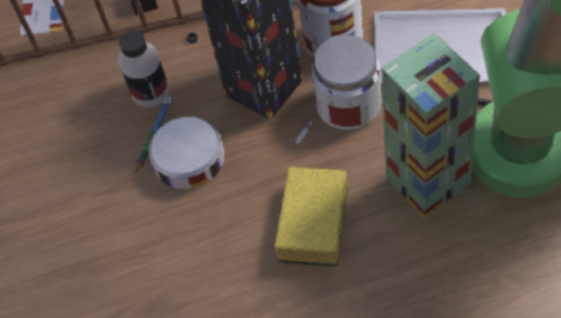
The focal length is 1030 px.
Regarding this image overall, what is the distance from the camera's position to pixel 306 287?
1155 mm

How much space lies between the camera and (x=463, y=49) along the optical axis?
1.297 metres

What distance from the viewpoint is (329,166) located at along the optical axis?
123.1 centimetres

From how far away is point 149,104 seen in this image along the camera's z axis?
4.258 ft

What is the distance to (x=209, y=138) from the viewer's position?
4.031 feet

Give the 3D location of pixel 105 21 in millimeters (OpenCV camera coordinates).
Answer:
(-220, -175, 1332)

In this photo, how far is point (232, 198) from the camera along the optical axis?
122.4cm

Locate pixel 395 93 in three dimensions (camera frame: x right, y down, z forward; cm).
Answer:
(11.6, -6.6, 103.4)

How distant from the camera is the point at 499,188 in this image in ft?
3.858

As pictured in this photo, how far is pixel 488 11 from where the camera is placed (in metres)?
1.314

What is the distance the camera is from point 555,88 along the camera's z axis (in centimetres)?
100.9
